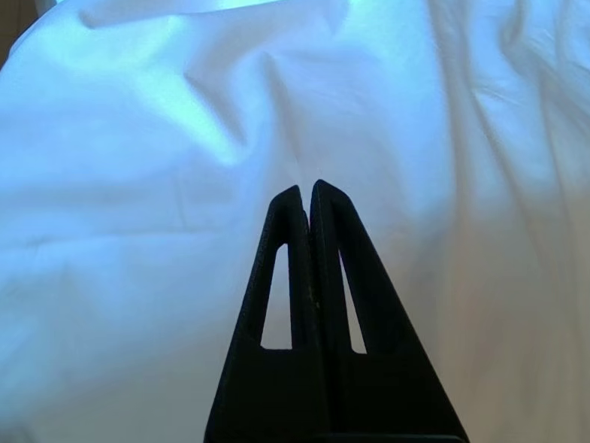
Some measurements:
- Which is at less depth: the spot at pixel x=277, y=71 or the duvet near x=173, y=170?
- the duvet near x=173, y=170
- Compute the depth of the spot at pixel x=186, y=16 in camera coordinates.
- 29.5 centimetres
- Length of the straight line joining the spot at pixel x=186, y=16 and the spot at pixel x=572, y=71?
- 37.1 centimetres
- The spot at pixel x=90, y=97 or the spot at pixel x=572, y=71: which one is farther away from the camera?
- the spot at pixel x=572, y=71
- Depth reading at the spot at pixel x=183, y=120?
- 25.7 centimetres
